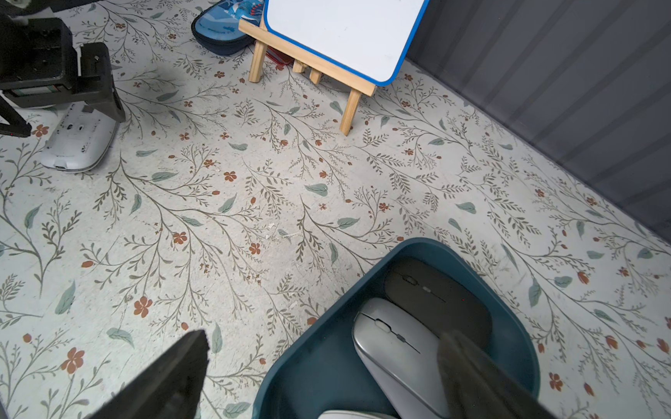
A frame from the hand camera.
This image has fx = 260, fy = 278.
<question>Distance of the spot at (130,356) relative to the spot at (387,173)? (in mm) A rough figure will do.</question>
<answer>Approximately 365 mm</answer>
<question>I'd like the distance from the camera to the spot at (130,356). (in mm) A rough figure will do.</question>
<answer>Approximately 248 mm</answer>
<question>Which has the lower depth value, the spot at (343,186) or the spot at (518,127)?</question>
<answer>The spot at (343,186)</answer>
